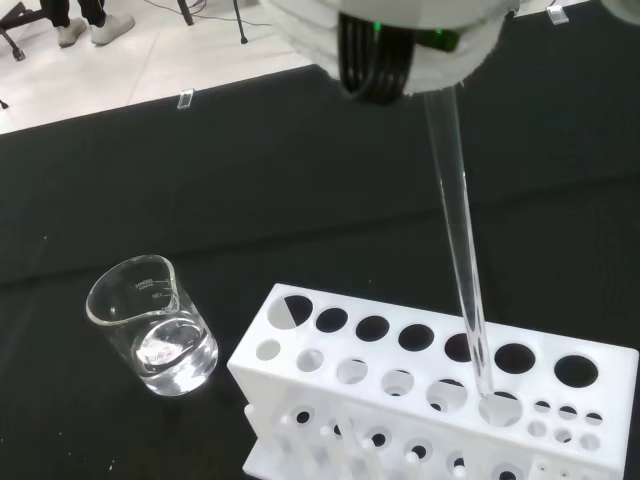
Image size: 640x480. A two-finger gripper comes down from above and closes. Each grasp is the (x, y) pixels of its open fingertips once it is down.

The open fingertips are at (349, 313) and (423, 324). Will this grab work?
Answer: No

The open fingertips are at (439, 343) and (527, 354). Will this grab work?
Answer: Yes

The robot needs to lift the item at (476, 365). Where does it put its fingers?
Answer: [[456, 348], [503, 347]]

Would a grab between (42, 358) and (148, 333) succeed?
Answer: No

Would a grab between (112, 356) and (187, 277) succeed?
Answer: Yes

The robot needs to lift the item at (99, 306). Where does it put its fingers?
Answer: [[92, 348], [197, 280]]

